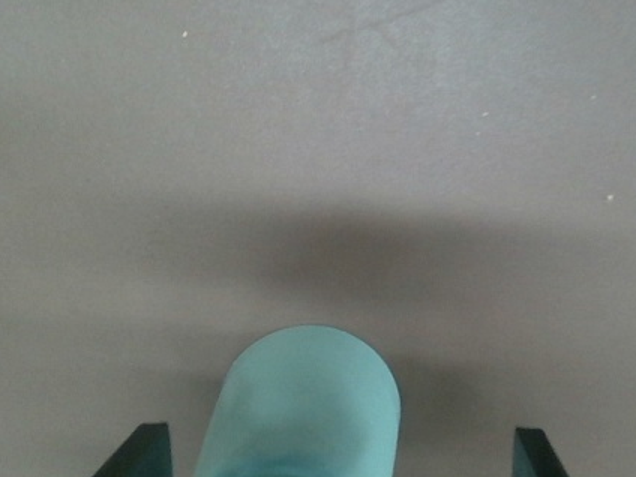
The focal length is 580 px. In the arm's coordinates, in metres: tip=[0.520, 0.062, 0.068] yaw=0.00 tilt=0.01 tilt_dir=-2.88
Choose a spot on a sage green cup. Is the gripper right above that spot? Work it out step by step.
Sage green cup: pixel (296, 459)
Where the gripper would land: (348, 441)
Error right in the picture: about -0.013 m
Error up in the picture: about 0.001 m
Picture right, in the arm's axes = (cos(yaw), sin(yaw)) = (cos(0.00), sin(0.00)) = (1.000, 0.000)
Picture up, in the arm's axes = (-sin(yaw), cos(yaw)) = (0.000, 1.000)
Move = error right * picture right + error up * picture up = -0.013 * (1.000, 0.000) + 0.001 * (0.000, 1.000) = (-0.013, 0.001) m
Target = tip + move = (0.520, 0.062) + (-0.013, 0.001) = (0.507, 0.063) m
Length of the move = sqrt((-0.013)^2 + 0.001^2) = 0.013 m
Lined up (within 0.02 m)? 0.013 < 0.02, so yes
